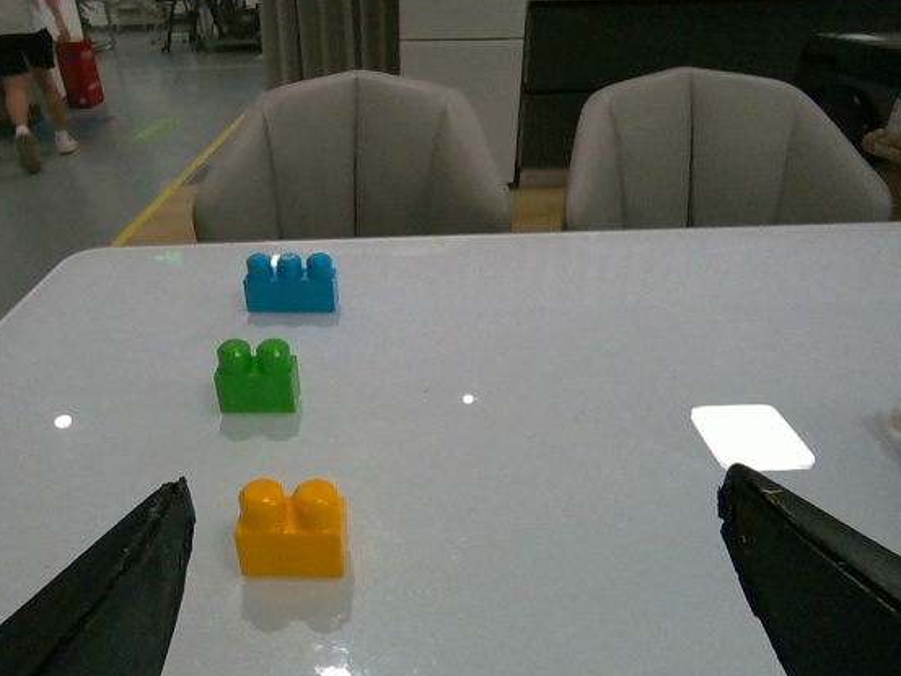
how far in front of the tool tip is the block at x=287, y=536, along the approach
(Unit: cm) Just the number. 19.7
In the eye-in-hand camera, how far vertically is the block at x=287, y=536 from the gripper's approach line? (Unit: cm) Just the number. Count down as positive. 22.7
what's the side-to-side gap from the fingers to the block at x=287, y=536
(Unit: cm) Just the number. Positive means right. -6.3
